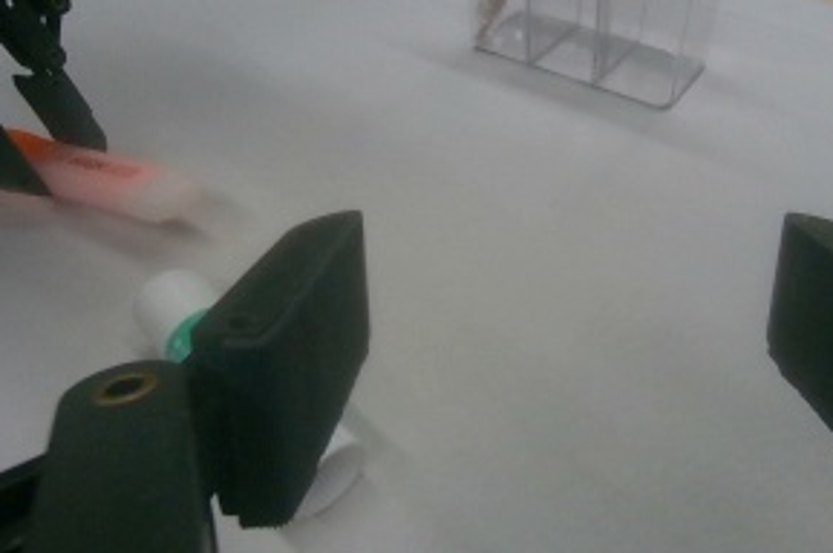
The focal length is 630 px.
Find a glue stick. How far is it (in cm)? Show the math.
Position in the image: (116, 185)
Edge pixels: (92, 206), (106, 154)
Size in the image = √((106 − 92)² + (206 − 154)²) = 54 px
Real size ≈ 2.3 cm
Distance from the camera = focal length × real size ÷ size in the image = 630 × 2.3 ÷ 54 = 26.8 cm
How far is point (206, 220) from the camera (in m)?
0.27
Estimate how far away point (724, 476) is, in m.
0.19
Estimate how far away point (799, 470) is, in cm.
18.9
